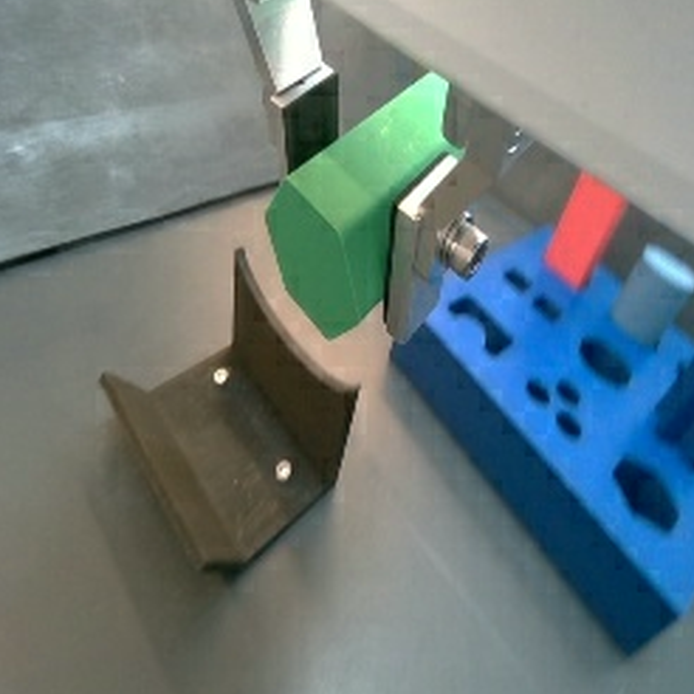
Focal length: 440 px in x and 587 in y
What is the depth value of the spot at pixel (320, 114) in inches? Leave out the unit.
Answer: 5.7
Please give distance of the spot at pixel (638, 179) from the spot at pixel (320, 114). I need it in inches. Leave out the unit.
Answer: 4.1
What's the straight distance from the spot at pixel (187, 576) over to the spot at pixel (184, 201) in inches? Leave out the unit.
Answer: 11.4
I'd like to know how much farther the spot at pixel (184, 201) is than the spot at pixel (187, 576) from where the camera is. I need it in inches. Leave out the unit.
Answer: 7.4
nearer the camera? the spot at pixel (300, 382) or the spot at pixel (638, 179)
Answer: spot at pixel (638, 179)
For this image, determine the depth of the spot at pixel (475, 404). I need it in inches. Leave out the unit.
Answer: 12.8
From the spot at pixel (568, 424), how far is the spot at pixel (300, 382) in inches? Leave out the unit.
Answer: 7.7
